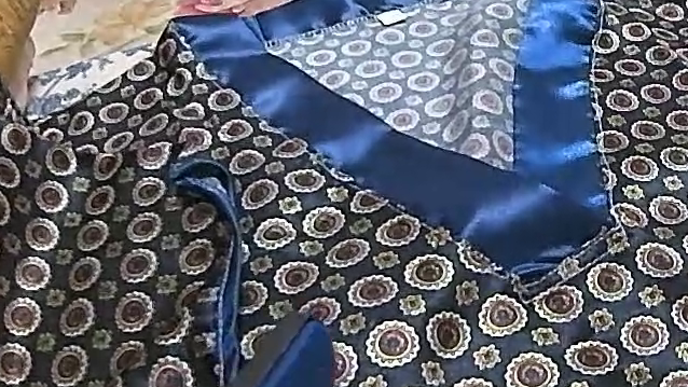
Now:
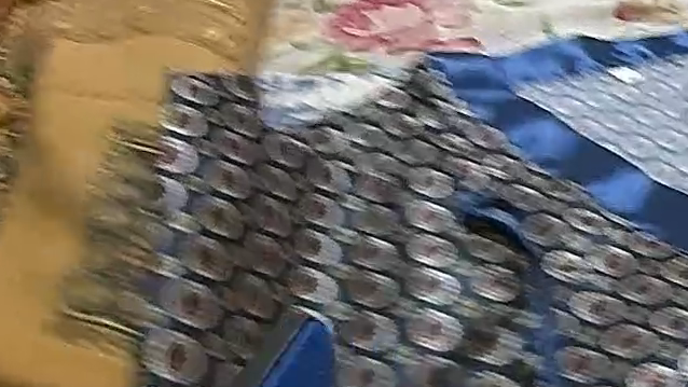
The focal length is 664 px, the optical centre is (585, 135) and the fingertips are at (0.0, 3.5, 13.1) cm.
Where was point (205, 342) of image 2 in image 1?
out of view
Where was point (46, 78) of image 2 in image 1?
out of view
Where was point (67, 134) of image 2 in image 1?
out of view
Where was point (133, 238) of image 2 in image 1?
out of view
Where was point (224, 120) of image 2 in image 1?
out of view
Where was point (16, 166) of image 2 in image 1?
out of view
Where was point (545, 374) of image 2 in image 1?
[221, 355]
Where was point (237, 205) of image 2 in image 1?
out of view
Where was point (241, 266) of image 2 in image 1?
out of view
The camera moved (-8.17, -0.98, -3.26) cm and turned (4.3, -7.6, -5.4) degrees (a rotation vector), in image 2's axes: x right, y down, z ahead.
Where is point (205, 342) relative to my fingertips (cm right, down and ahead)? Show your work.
Same point in image 1: out of view, so can't triangulate
Depth by eye ≈ 16.7 cm
Right of the camera ≈ -11.3 cm
Down from the camera ≈ 6.2 cm
From the fingertips = (right, down, depth) - fingertips = (-11.3, 6.2, 16.7) - (0.0, 3.5, 13.1) = (-11.3, 2.7, 3.6) cm
Would the fingertips close on that exact spot? no
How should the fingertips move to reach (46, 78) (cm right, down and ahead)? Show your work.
Same point in image 1: out of view, so can't triangulate
Depth by eye ≈ 22.5 cm
Right of the camera ≈ -24.3 cm
Down from the camera ≈ -2.6 cm
From the fingertips = (right, down, depth) - fingertips = (-24.3, -2.6, 22.5) - (0.0, 3.5, 13.1) = (-24.3, -6.1, 9.4) cm
Would the fingertips close on that exact spot? no
